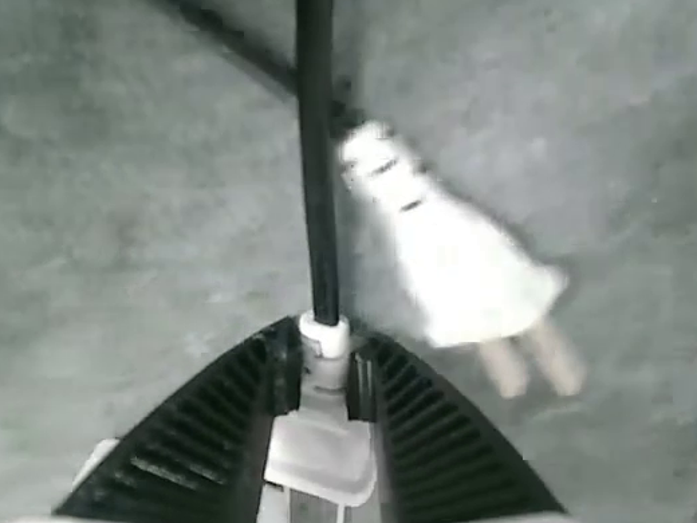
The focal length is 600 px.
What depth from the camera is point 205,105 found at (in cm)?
10.0

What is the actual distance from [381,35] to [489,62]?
0.02m

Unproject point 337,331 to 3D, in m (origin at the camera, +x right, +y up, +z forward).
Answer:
(-0.002, -0.014, 0.117)

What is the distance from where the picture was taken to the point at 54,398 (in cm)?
14.0

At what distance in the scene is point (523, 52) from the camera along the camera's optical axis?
9.0 cm

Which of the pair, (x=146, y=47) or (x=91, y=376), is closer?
(x=146, y=47)

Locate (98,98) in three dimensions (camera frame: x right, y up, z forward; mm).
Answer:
(-41, 27, 101)

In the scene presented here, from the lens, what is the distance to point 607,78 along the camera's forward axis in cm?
9.0

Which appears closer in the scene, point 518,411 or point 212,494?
point 212,494

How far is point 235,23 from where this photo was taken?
0.302 feet

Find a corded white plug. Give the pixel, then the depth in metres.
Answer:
(317, 440), 0.128 metres

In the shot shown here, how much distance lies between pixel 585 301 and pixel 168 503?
7.7cm

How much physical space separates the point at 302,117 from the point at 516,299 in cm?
4.8

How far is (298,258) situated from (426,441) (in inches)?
1.57

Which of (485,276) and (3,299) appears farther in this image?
(3,299)

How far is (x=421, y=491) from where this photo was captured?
0.286 ft

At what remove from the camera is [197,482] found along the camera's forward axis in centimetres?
8.5

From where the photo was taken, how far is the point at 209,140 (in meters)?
0.10
